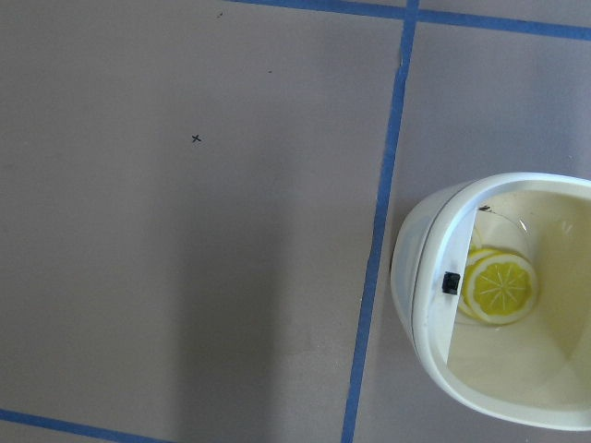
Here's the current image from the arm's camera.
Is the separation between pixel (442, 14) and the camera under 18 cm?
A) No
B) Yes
A
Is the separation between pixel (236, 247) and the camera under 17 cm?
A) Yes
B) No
B
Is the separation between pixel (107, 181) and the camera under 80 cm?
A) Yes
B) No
A
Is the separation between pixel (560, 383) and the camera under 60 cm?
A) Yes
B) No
A
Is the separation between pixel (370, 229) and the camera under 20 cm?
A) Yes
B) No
B
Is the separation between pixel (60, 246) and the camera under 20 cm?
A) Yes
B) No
B
